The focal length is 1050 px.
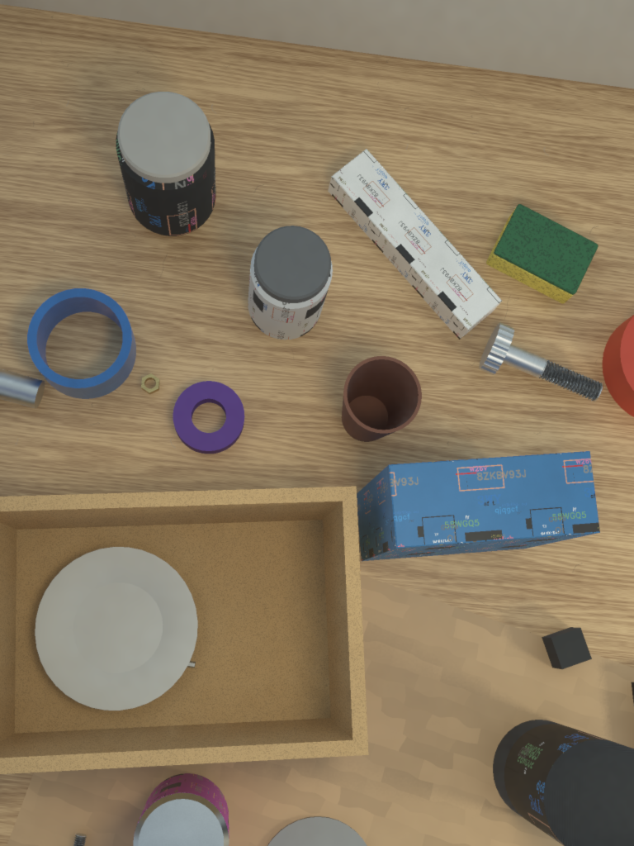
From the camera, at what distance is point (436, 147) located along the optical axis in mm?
1054

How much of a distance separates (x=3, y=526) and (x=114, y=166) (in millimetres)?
367

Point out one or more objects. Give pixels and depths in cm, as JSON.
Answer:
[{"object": "jar", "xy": [289, 282], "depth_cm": 88.1}, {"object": "cup", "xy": [380, 398], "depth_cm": 99.5}]

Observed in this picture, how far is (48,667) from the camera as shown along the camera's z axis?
91.6cm

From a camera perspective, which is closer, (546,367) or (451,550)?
(451,550)

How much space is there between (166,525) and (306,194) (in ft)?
1.15

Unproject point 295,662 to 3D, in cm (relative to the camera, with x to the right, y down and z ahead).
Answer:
(-1.9, 21.6, 95.0)

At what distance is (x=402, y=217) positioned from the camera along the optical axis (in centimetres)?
99.8

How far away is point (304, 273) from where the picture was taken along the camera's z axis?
2.899 ft

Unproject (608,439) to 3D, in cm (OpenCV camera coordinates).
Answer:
(28.2, 1.6, 101.6)

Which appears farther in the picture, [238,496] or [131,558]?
[131,558]

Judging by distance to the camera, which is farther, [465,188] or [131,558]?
[465,188]

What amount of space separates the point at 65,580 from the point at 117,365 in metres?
0.20

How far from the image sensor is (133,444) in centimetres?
97.6

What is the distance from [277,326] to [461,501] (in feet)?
0.88

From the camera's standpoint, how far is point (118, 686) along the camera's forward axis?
922 millimetres

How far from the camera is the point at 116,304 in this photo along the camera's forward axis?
949 mm

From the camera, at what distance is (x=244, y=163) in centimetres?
103.4
